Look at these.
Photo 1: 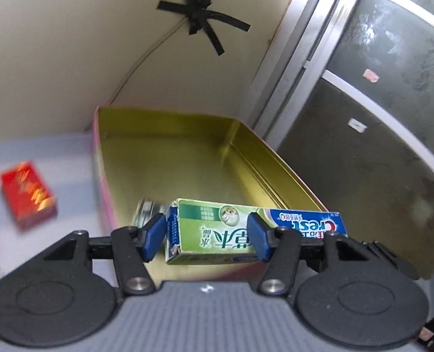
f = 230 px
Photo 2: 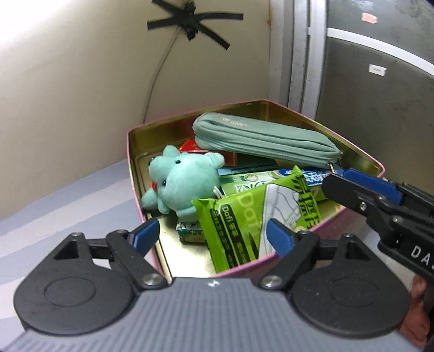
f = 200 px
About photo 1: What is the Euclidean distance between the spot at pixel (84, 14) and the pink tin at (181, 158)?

Somewhere around 0.300 m.

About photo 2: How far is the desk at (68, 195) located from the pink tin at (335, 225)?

Straight line: 0.406 m.

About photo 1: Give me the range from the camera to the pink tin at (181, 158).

Roughly 0.414 m.

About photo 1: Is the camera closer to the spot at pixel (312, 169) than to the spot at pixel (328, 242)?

no

